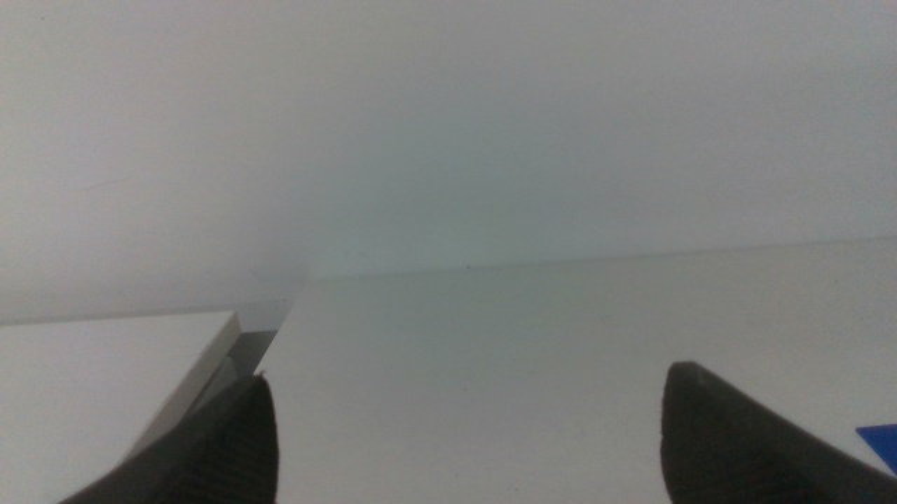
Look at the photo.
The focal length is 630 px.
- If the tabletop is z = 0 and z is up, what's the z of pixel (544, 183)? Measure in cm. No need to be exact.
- Pixel (544, 183) is 9 cm above the tabletop.
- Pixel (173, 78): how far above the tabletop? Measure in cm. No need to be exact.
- Pixel (173, 78) is 22 cm above the tabletop.
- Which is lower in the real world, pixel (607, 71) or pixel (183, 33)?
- The one that's lower is pixel (607, 71).
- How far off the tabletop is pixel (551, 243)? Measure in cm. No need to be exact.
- Relative to the tabletop, the height of pixel (551, 243) is 2 cm.
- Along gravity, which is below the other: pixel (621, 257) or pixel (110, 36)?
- Of pixel (621, 257) and pixel (110, 36), pixel (621, 257) is lower.
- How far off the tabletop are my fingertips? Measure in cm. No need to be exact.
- To bring its tips level with the tabletop, the hand must descend 20 cm.
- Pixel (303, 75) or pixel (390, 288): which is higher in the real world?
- Of pixel (303, 75) and pixel (390, 288), pixel (303, 75) is higher.
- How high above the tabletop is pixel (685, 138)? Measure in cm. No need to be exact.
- Measured up from the tabletop, pixel (685, 138) is at 12 cm.
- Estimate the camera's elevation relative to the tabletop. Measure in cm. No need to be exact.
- The lens's height over the tabletop is 27 cm.
